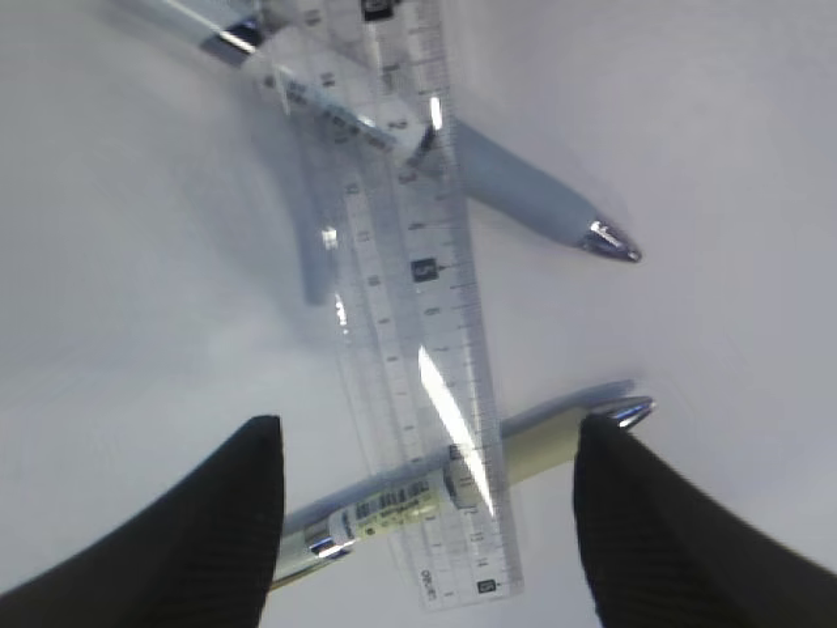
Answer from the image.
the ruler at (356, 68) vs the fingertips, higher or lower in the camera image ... Higher.
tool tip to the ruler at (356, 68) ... 7.2 centimeters.
